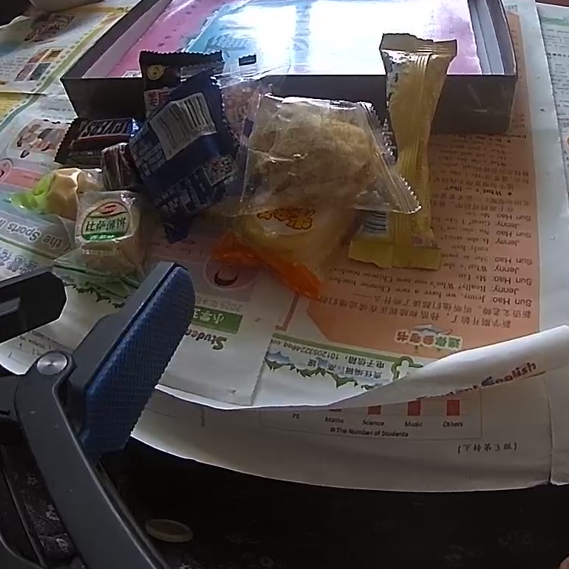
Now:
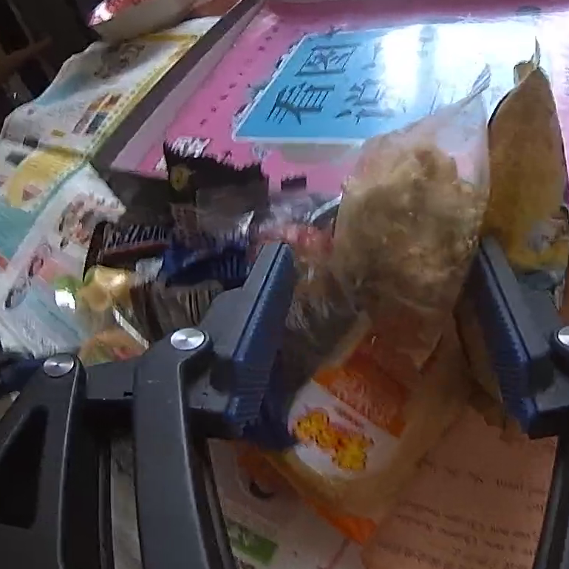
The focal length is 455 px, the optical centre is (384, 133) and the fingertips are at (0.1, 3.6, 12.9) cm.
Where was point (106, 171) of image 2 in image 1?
[78, 81]
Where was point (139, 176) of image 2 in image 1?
[111, 81]
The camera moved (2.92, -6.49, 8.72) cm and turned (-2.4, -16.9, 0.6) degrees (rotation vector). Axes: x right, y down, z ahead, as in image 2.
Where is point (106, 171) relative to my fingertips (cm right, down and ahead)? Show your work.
In image 1: (78, 81)
Lens distortion: too large to triangulate
Depth ≈ 21.8 cm
Right of the camera ≈ -15.5 cm
Down from the camera ≈ 2.1 cm
Offset = (right, down, depth) - fingertips = (-15.5, 2.1, 21.8) - (0.1, 3.6, 12.9) = (-15.6, -1.5, 8.9) cm
Is that point where the fingertips would close? no
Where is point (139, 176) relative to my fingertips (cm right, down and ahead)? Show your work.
In image 1: (111, 81)
Lens distortion: too large to triangulate
Depth ≈ 20.3 cm
Right of the camera ≈ -12.3 cm
Down from the camera ≈ 2.1 cm
Offset = (right, down, depth) - fingertips = (-12.3, 2.1, 20.3) - (0.1, 3.6, 12.9) = (-12.4, -1.5, 7.4) cm
Is that point where the fingertips would close? no
